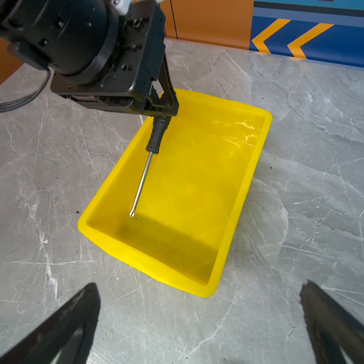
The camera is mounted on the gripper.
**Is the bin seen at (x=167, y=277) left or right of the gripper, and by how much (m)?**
Roughly 0.036 meters left.

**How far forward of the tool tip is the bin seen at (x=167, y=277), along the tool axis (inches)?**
Still 3.3 inches.

